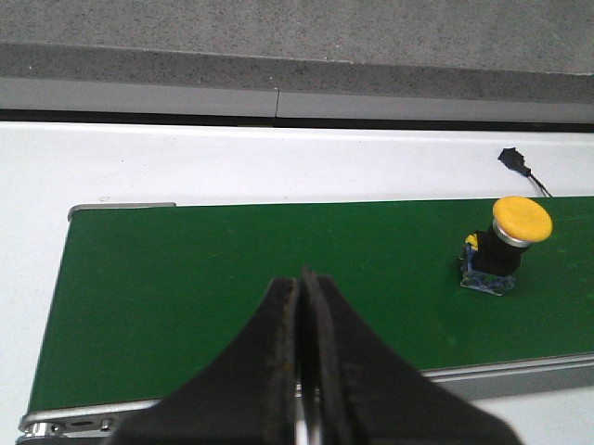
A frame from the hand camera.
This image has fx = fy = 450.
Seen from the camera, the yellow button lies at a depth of 309 mm.
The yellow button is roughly 37 mm across.
